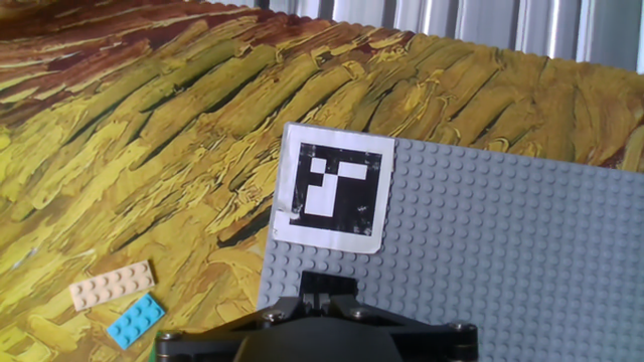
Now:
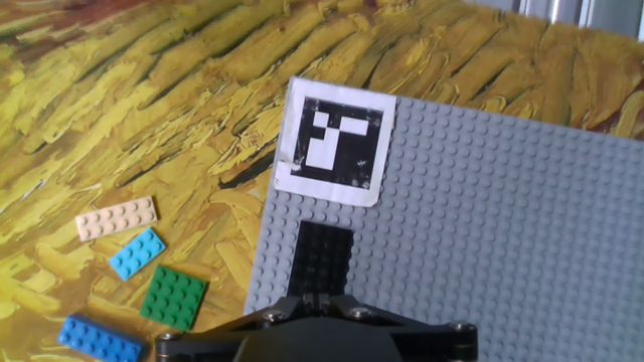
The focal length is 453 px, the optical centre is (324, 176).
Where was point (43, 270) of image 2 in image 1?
[37, 343]
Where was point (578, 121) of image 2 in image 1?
[583, 159]
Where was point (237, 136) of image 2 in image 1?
[235, 191]
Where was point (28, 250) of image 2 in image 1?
[21, 323]
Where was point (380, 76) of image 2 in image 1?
[379, 124]
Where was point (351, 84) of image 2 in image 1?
[348, 129]
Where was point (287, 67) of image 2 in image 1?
[282, 118]
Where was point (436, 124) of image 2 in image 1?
[436, 165]
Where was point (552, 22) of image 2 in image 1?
[551, 59]
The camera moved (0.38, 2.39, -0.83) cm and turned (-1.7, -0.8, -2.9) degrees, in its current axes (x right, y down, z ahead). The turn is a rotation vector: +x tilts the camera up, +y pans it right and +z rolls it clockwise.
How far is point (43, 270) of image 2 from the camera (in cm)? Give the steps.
In image 1: (37, 343)
Lens distortion: small
Without the rotation = (37, 343) rotated by (1.7, 0.8, 2.9) degrees = (41, 312)
Disparity in y = 312 - 270 = 42 px
Pixels from centre = 312 - 176 = 136 px
Depth = (focal length * move down - pixels from centre * move ahead) / disparity = (453 * 2.39 - 136 * (-0.83)) / 42 = (1082.67 - (-112.88)) / 42 = 1195.55 / 42 = 28.5 cm
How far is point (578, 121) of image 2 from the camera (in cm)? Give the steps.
In image 1: (583, 159)
Lens distortion: small
Without the rotation = (583, 159) rotated by (1.7, 0.8, 2.9) degrees = (593, 159)
Disparity in y = 159 - 121 = 38 px
Pixels from centre = 159 - 176 = -17 px
Depth = (focal length * move down - pixels from centre * move ahead) / disparity = (453 * 2.39 - (-17) * (-0.83)) / 38 = (1082.67 - 14.11) / 38 = 1068.56 / 38 = 28.1 cm
